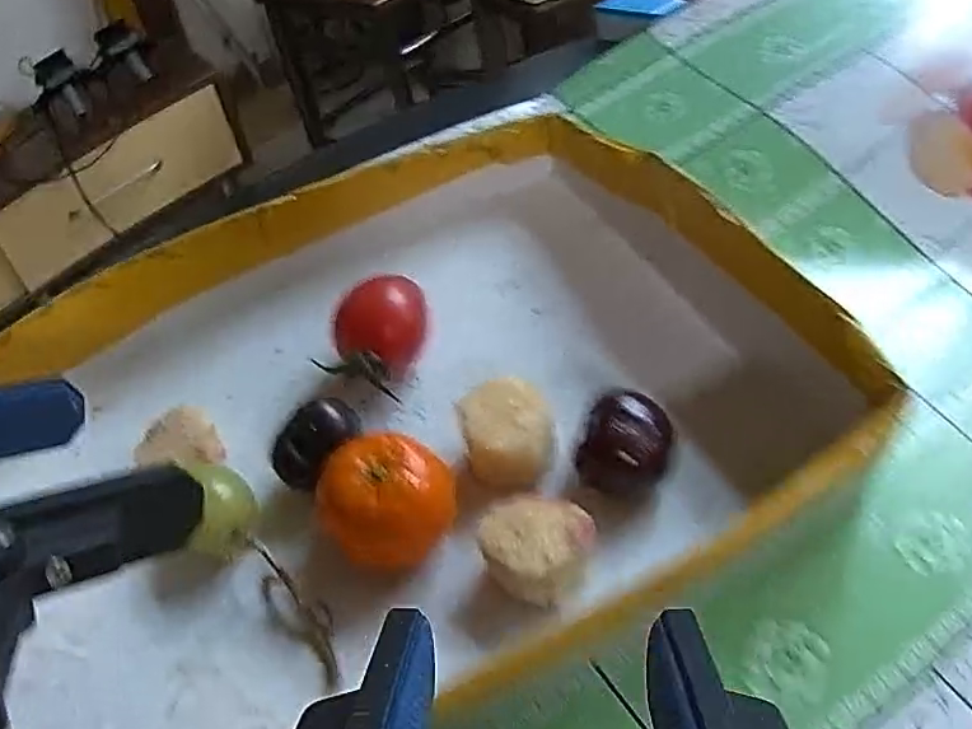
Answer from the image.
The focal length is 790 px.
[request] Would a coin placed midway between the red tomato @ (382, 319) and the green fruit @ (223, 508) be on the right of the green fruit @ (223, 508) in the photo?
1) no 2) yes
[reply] 2)
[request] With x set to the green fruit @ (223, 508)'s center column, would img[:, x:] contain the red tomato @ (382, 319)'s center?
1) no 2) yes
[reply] 2)
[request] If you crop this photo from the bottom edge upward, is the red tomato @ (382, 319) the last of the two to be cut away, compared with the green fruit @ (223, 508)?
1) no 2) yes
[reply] 2)
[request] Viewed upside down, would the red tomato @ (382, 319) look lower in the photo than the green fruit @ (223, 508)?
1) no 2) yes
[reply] 2)
